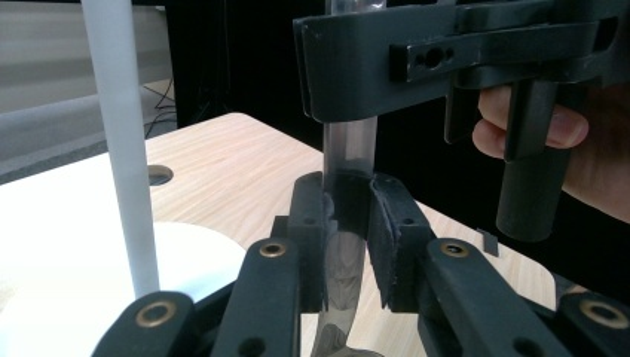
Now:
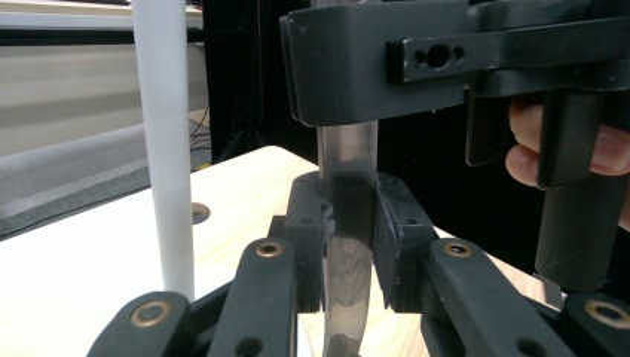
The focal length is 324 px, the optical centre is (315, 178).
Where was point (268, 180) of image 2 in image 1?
[232, 145]
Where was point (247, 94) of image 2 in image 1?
[213, 64]
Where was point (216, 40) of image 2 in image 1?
[178, 6]
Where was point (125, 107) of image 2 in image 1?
[78, 76]
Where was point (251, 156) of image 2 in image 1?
[216, 122]
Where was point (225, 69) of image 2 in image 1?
[188, 36]
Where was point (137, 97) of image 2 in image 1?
[93, 64]
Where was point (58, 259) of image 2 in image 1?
[13, 218]
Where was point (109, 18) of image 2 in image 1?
out of view
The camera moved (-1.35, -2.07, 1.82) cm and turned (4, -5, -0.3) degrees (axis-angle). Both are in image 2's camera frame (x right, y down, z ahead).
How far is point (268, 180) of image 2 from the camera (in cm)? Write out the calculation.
Match in image 1: (232, 145)
Lens distortion: small
Without the rotation = (232, 145) rotated by (-4, 5, 0.3) degrees = (262, 168)
Shift in y = 168 - 180 = -12 px
Pixels from centre = 168 - 178 = -10 px
Depth = (focal length * move down - pixels from centre * move ahead) / shift = (324 * (-2.07) - (-10) * 1.82) / (-12) = (-670.68 - (-18.2)) / (-12) = -652.48 / (-12) = 54.4 cm
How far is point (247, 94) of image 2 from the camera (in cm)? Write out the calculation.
Match in image 1: (213, 64)
Lens distortion: small
Without the rotation = (213, 64) rotated by (-4, 5, 0.3) degrees = (246, 91)
Shift in y = 91 - 94 = -3 px, too small to triangulate
Depth ≈ 150.3 cm
